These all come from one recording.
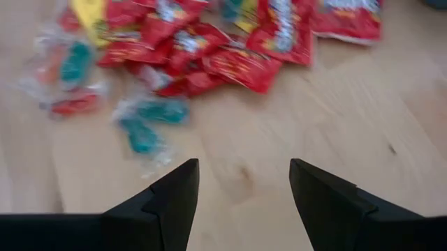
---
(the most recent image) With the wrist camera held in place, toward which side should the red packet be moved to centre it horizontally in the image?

left

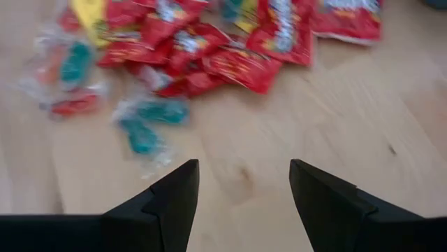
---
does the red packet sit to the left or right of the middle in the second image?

right

